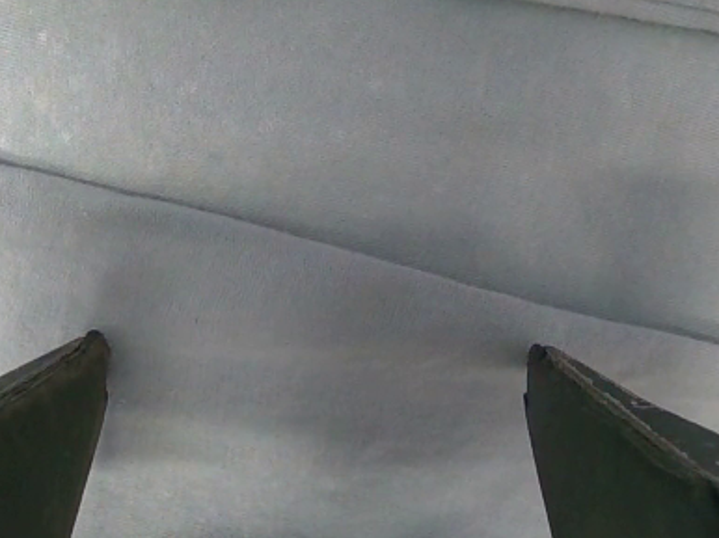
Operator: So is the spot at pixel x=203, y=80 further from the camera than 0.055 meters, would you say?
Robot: Yes
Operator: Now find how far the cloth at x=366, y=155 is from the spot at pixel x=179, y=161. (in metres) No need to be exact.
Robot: Approximately 0.04 meters
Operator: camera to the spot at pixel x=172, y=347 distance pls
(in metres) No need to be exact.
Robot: Approximately 0.15 meters
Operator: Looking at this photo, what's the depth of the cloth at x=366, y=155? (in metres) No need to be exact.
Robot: Approximately 0.14 meters
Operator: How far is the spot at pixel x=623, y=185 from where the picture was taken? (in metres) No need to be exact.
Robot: Approximately 0.15 meters
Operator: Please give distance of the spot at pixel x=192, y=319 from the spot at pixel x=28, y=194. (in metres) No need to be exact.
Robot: Approximately 0.04 meters
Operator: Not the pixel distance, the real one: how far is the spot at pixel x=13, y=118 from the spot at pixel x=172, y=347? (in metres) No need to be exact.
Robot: Approximately 0.05 meters
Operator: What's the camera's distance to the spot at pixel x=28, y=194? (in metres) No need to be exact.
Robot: Approximately 0.14 meters
